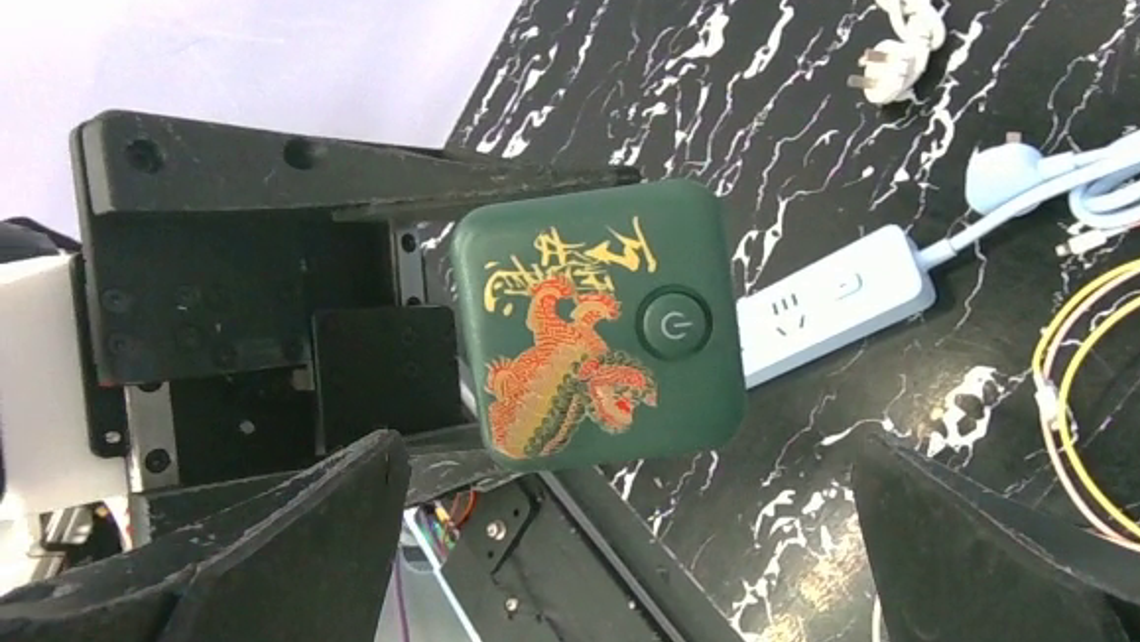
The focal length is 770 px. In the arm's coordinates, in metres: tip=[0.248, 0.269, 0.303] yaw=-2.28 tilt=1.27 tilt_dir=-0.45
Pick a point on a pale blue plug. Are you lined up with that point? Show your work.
Pale blue plug: at (1005, 174)
Spot straight below the gripper: (1021, 525)
Gap right in the image ≈ 0.026 m (measured parallel to the ground, though from here the point appears left of the landing spot)
Gap up in the image ≈ 0.162 m
Image right, in the arm's axes = (cos(yaw), sin(yaw)) = (cos(-2.28), sin(-2.28)) = (-0.651, -0.759)
Image up, in the arm's axes = (-sin(yaw), cos(yaw)) = (0.759, -0.651)
Move = gap right × image right + gap up × image up = 0.026 × (-0.651, -0.759) + 0.162 × (0.759, -0.651) = (0.106, -0.125) m
New position = tip + move = (0.248, 0.269) + (0.106, -0.125) = (0.354, 0.144) m
Distance to move = √(0.106² + (-0.125)²) = 0.164 m
Lined up (within 0.02 m)? 0.164 ≥ 0.02, so no
